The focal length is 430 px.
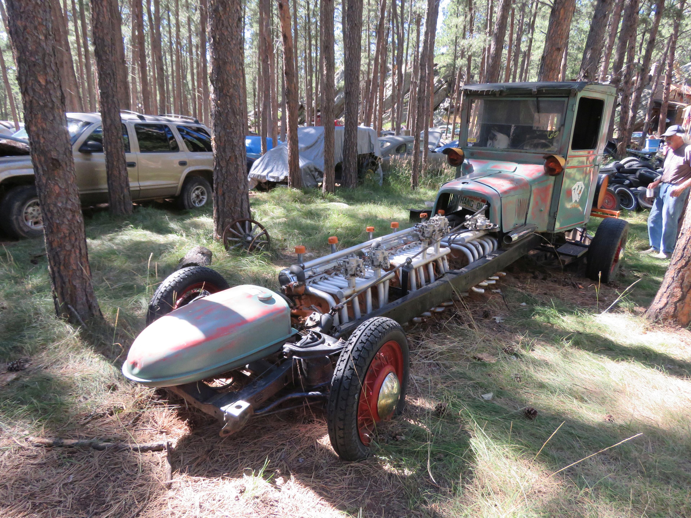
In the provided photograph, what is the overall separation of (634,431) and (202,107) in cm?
2754

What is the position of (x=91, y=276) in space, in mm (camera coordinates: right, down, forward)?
(-2731, 189, 4617)

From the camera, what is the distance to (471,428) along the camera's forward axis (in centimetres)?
280

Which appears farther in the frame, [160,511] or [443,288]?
[443,288]

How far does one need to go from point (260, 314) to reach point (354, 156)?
30.0 ft

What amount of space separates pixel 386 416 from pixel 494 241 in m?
2.77

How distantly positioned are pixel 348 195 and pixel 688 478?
8769 millimetres

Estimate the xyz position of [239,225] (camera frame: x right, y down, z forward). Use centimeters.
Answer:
(-149, -47, 605)

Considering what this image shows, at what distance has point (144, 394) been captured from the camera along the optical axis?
10.1ft

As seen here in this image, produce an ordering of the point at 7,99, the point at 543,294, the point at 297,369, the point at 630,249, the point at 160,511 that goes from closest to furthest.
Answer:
the point at 160,511 → the point at 297,369 → the point at 543,294 → the point at 630,249 → the point at 7,99

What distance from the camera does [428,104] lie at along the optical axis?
1374cm

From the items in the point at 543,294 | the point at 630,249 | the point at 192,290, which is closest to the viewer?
the point at 192,290

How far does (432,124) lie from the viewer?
30344 mm

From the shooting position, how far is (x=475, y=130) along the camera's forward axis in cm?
561

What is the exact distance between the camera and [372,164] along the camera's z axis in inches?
497

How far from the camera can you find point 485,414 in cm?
296

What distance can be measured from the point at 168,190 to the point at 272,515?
7.47 m

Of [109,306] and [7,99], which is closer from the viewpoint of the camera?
[109,306]

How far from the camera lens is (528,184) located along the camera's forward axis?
486 centimetres

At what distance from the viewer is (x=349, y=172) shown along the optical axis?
11.3 meters

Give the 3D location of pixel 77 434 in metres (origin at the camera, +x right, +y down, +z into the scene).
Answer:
(-1.69, 1.11, 2.71)

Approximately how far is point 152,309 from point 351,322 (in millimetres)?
1425

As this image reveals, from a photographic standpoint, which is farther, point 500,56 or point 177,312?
point 500,56
